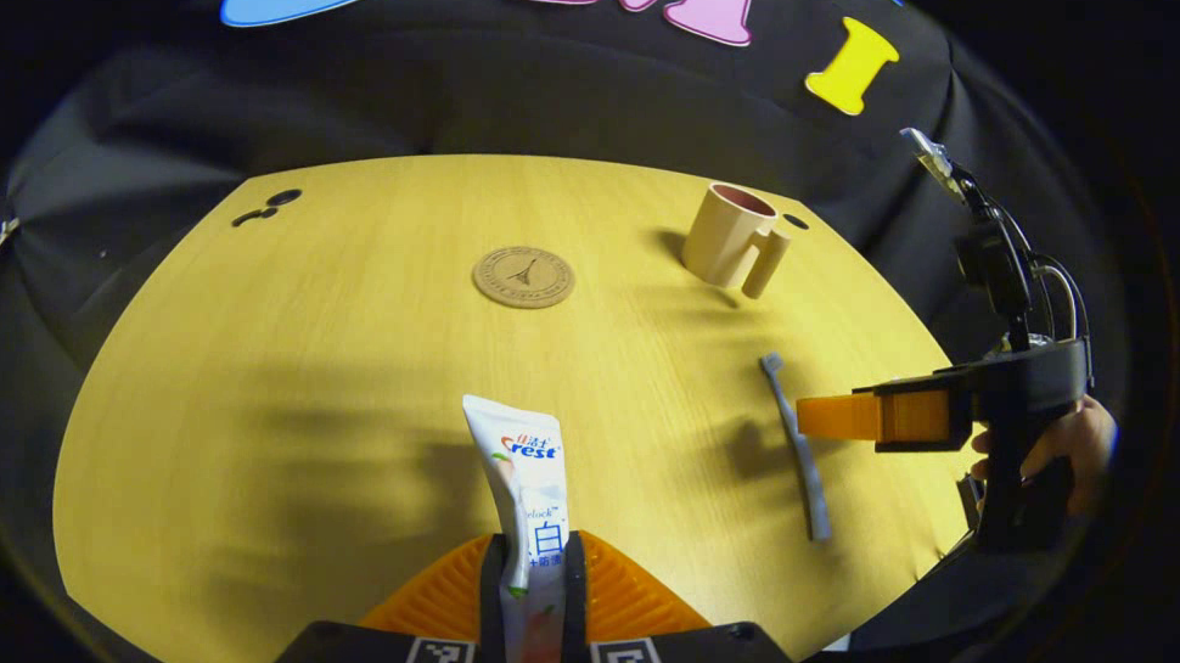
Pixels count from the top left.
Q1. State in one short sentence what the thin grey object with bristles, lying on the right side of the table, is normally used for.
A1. It is normally used for brushing teeth.

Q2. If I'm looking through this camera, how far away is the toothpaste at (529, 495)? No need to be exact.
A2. About 13 centimeters

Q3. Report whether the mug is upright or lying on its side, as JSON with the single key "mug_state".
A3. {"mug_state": "upright"}

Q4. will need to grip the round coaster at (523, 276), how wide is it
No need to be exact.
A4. About 9 centimeters

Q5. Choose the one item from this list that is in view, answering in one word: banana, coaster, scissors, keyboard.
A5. Coaster

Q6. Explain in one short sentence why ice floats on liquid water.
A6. Ice floats because it is less dense than liquid water.

